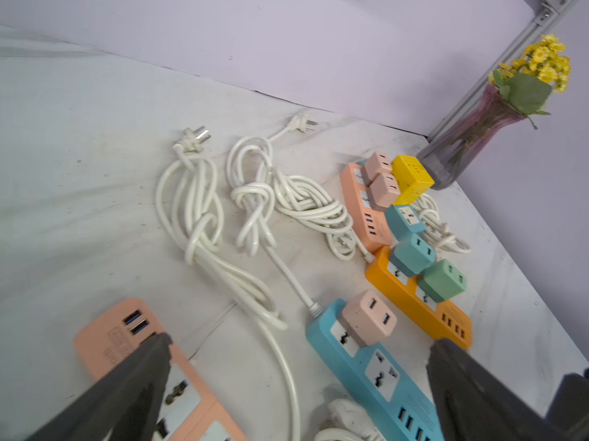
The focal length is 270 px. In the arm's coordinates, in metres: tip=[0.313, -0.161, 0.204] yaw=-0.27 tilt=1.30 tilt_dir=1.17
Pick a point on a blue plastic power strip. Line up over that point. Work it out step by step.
Blue plastic power strip: at (362, 356)
Spot straight below the gripper: (210, 427)
Offset right in the picture ≈ 0.144 m
Offset up in the picture ≈ 0.065 m
Picture right, in the arm's axes = (cos(yaw), sin(yaw)) = (cos(-0.27), sin(-0.27)) = (0.964, -0.267)
Picture up, in the arm's axes = (-sin(yaw), cos(yaw)) = (0.267, 0.964)
Move = offset right × picture right + offset up × picture up = 0.144 × (0.964, -0.267) + 0.065 × (0.267, 0.964) = (0.156, 0.024) m
New position = tip + move = (0.313, -0.161) + (0.156, 0.024) = (0.469, -0.137) m
Distance to move = √(0.156² + 0.024²) = 0.158 m
Lined up before moving (within 0.02 m)? 0.158 ≥ 0.02, so no
